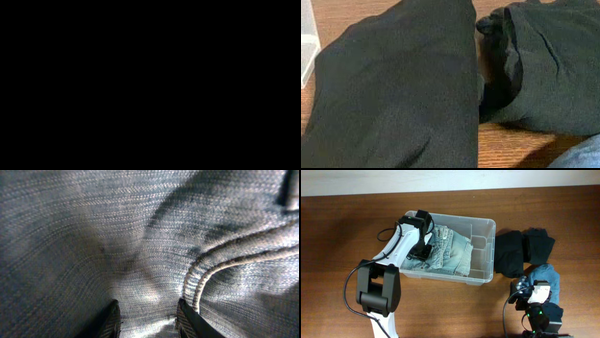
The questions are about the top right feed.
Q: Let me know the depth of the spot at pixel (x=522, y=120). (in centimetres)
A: 23.9
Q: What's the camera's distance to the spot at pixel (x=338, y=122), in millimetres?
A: 210
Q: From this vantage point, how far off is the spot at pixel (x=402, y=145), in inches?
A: 7.4
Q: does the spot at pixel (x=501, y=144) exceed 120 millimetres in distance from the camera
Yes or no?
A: Yes
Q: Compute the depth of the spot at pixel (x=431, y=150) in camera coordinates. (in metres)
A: 0.183
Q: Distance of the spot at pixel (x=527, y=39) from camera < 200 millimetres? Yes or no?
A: No
